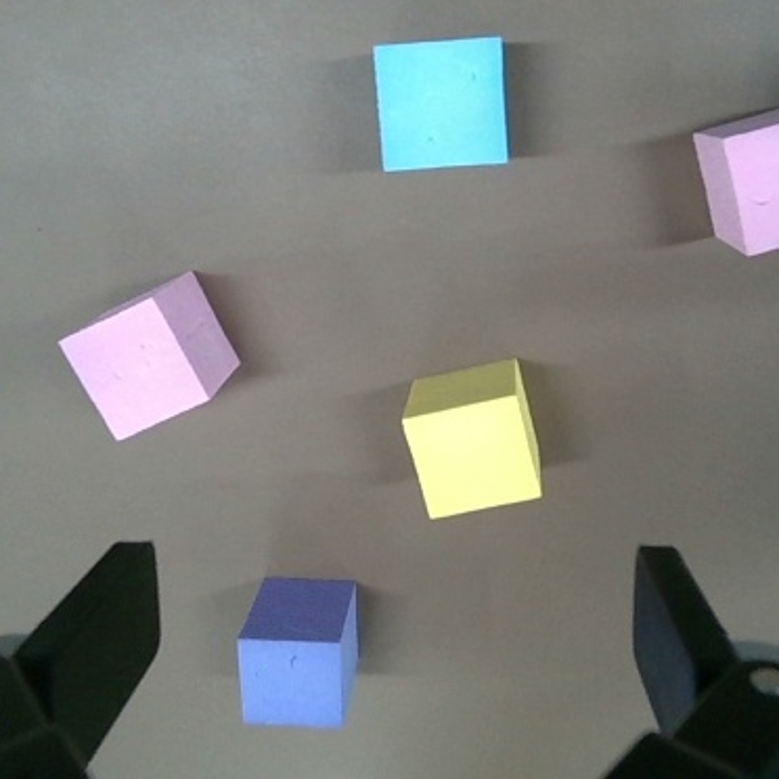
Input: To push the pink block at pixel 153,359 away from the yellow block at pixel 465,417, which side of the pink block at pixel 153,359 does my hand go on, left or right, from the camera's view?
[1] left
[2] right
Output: 2
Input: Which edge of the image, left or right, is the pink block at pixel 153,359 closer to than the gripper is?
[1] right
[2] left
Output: 2
